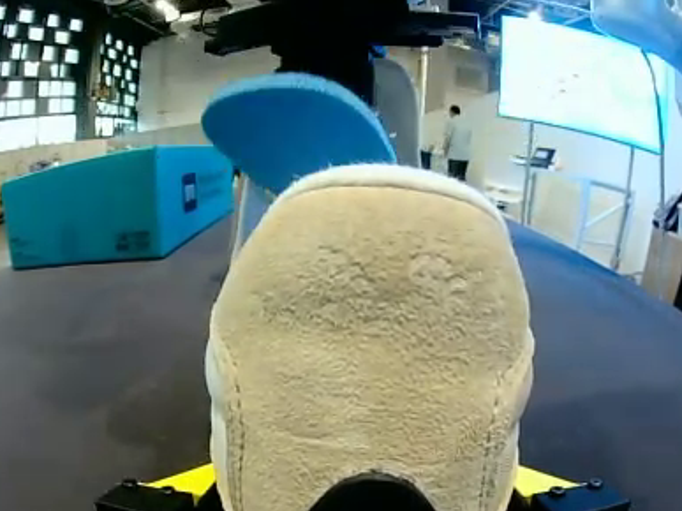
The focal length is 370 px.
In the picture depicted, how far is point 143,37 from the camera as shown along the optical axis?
5.596m

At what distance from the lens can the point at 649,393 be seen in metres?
0.175

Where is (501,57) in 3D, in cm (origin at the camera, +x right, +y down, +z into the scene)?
(85.1, -115.3, 174.1)

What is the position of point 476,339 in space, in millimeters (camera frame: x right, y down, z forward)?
(24, 14, 62)

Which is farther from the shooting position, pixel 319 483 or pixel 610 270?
pixel 610 270

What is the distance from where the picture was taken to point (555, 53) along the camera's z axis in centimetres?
159.0

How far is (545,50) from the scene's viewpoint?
1.613m

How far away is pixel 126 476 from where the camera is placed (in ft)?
0.393

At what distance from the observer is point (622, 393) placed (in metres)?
0.178

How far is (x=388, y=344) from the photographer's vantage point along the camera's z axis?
62mm

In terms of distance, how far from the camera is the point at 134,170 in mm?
395

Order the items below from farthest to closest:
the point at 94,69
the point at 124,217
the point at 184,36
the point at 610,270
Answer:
the point at 184,36 > the point at 94,69 > the point at 610,270 > the point at 124,217

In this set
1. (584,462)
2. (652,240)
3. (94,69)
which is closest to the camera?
(584,462)

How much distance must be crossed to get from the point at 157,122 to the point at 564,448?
24.203ft

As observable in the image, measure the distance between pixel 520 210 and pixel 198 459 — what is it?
3.959m

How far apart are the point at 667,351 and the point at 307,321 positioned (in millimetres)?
345

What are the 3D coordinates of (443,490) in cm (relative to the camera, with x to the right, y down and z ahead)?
(1.8, 4.2, 5.5)

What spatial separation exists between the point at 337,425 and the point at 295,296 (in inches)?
0.93

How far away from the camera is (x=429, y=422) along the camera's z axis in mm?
59

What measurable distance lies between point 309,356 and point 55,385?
0.714 ft

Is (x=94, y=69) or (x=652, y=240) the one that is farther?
(x=94, y=69)

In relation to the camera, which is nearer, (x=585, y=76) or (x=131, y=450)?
(x=131, y=450)

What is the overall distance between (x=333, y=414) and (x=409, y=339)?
0.061ft
